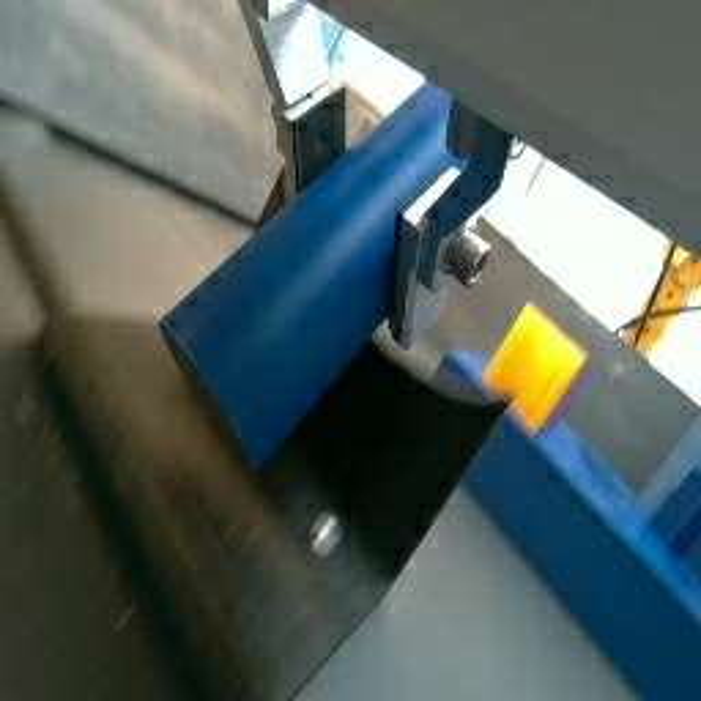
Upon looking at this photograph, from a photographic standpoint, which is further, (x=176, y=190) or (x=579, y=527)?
(x=176, y=190)

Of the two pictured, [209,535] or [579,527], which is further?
[579,527]

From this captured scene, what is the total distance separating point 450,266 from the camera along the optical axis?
11.8 centimetres

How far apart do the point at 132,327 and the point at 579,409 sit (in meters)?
0.503

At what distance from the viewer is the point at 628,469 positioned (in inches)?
18.82

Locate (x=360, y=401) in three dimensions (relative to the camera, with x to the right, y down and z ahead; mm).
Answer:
(7, 15, 164)

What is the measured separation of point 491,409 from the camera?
14.1 centimetres

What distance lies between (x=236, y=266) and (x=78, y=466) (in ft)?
0.196

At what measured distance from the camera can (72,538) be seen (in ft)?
0.334

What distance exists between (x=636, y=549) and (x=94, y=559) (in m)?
0.276

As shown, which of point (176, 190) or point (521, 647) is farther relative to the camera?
point (176, 190)

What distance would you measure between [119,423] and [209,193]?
10.23 inches

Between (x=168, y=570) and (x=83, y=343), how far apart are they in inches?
2.75

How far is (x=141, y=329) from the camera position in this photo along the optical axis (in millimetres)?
165

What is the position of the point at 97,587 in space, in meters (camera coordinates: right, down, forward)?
(-0.057, 0.041, 0.098)

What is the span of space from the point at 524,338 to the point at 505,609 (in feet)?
0.491

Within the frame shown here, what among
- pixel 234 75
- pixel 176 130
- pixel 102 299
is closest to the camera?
pixel 102 299

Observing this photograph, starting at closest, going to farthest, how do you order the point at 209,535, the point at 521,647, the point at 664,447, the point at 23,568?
the point at 23,568, the point at 209,535, the point at 521,647, the point at 664,447

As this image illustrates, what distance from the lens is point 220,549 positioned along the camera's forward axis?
0.119 meters

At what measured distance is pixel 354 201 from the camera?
12.0cm

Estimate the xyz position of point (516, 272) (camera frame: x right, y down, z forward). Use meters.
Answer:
(0.226, -0.076, 0.556)

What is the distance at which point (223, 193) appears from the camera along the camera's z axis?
0.369m

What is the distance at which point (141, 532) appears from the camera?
11.0 cm
